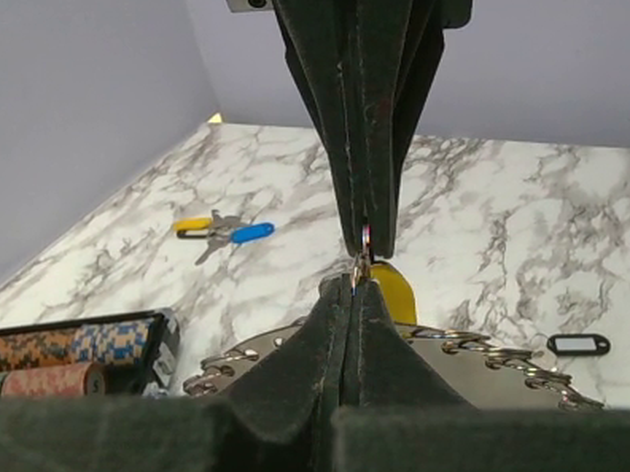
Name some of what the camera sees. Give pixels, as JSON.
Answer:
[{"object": "yellow-tagged key", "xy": [395, 297]}]

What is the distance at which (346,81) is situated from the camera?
0.492ft

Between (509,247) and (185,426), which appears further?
(509,247)

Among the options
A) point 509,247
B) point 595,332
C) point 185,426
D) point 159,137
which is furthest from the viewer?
point 159,137

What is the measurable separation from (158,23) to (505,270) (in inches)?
23.61

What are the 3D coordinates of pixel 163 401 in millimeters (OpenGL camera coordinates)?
(-8, -9, -36)

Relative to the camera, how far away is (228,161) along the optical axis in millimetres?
861

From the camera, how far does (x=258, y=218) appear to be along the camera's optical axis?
72.6cm

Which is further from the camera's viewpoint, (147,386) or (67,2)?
(67,2)

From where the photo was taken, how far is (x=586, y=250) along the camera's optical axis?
565 millimetres

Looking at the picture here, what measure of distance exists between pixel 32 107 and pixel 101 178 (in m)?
0.130

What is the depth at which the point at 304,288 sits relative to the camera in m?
0.605

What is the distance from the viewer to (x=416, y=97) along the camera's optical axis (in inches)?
7.14

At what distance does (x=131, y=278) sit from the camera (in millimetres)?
678

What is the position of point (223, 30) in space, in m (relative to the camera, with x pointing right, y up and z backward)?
(-0.133, 0.301, -0.923)

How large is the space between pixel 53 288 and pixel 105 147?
0.220 metres

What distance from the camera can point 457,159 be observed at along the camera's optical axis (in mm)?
745

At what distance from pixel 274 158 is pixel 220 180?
7.8 cm
